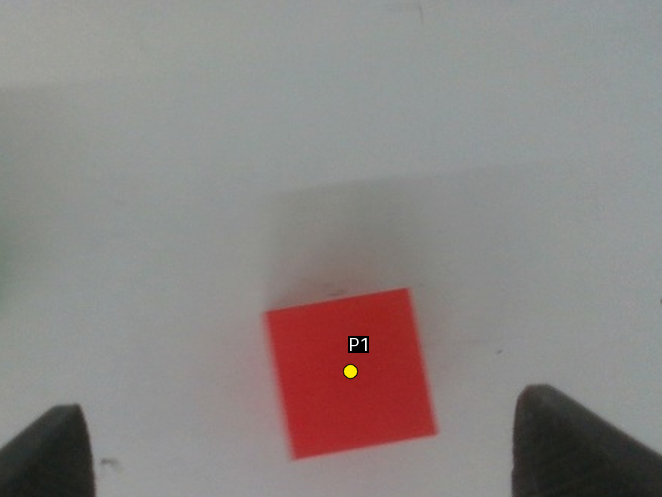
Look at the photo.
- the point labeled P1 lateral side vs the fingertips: right
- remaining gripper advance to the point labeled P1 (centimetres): 9.7
